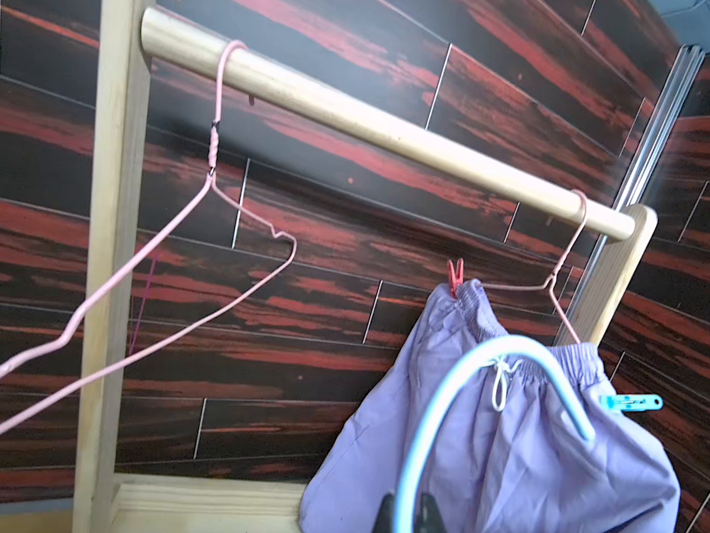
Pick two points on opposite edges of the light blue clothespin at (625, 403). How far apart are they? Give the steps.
Real size: about 6.1 cm
Edge pixels: (600, 403), (663, 403)
Apparent size = 663 - 600 = 63 px
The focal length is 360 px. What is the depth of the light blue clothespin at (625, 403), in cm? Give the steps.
Distance = focal length * real size / apparent size = 360 * 6.1 / 63 = 34.9 cm
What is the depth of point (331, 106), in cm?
29.7
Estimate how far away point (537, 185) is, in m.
0.379
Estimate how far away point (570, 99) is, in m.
0.624
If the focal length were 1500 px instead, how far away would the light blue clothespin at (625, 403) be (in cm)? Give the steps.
Distance = focal length * real size / apparent size = 1500 * 6.1 / 63 = 145.2 cm
